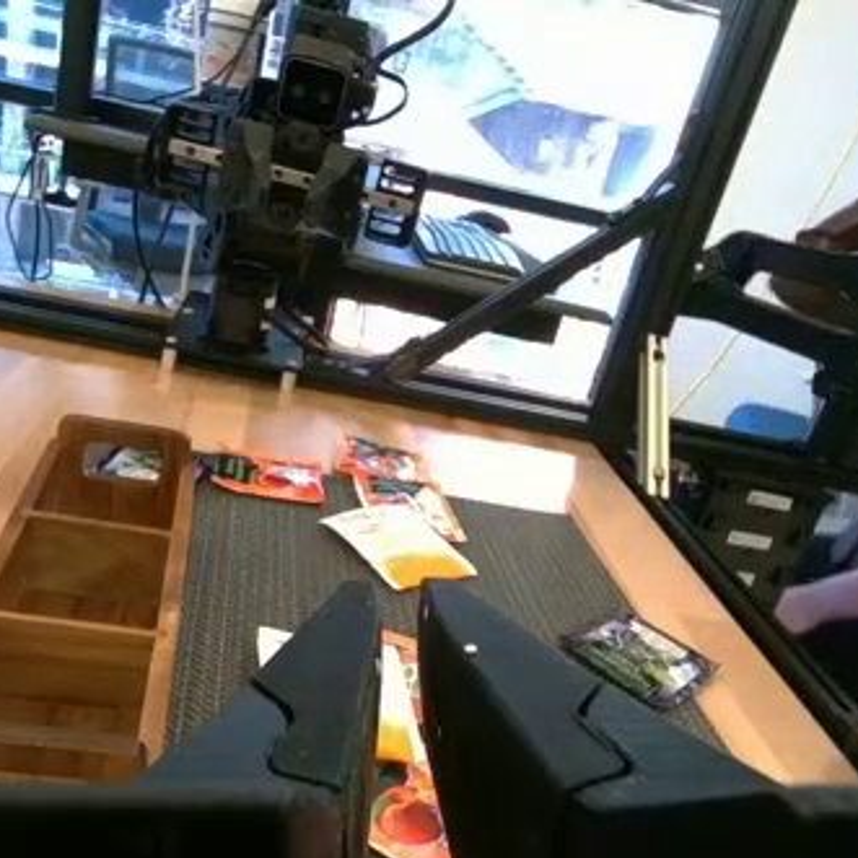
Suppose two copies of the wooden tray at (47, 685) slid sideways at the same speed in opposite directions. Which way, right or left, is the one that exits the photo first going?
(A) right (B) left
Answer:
(B)
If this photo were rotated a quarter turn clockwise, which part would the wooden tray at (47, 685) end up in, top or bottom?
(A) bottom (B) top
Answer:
(B)
